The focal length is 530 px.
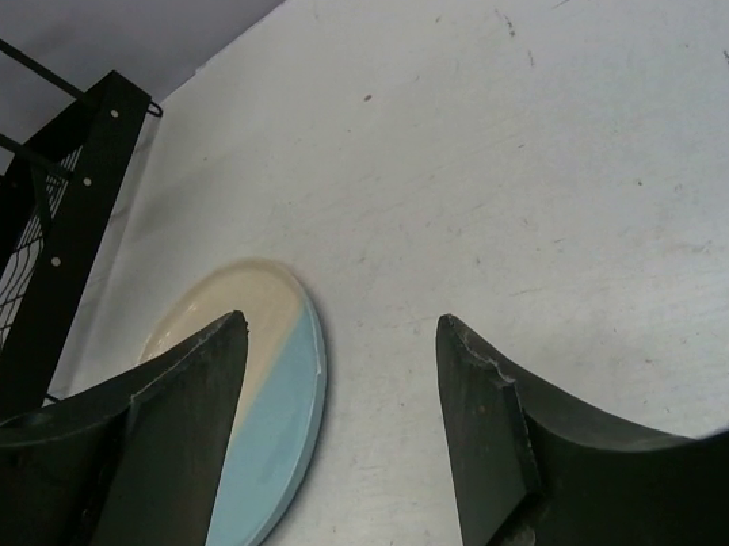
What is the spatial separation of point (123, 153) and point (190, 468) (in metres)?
0.570

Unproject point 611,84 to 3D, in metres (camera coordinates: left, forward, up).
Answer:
(-0.125, 0.266, 0.095)

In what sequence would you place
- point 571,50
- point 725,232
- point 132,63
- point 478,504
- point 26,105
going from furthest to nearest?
1. point 26,105
2. point 132,63
3. point 571,50
4. point 725,232
5. point 478,504

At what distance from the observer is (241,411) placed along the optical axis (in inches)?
12.84

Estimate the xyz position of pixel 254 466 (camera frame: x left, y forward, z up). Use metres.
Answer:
(0.063, 0.300, -0.110)

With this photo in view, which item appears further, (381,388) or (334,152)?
(334,152)

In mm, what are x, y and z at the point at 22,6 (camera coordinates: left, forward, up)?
(398, 606, 310)

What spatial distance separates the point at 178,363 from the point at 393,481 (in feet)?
0.579

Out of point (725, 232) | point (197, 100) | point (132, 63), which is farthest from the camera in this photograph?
point (132, 63)

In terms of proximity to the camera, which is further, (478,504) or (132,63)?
(132,63)

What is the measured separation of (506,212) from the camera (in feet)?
0.901

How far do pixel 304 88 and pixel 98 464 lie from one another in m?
0.435

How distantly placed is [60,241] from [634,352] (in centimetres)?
50.7

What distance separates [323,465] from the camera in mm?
281

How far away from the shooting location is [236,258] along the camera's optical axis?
41.7 cm

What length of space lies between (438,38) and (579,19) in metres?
0.104

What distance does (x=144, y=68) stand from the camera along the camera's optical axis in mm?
684

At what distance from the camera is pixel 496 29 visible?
13.25 inches

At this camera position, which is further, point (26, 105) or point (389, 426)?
point (26, 105)

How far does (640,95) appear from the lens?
9.96 inches

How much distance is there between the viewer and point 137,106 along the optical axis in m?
0.621

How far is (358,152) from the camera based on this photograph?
374 mm

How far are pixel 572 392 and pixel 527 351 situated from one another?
2.7cm
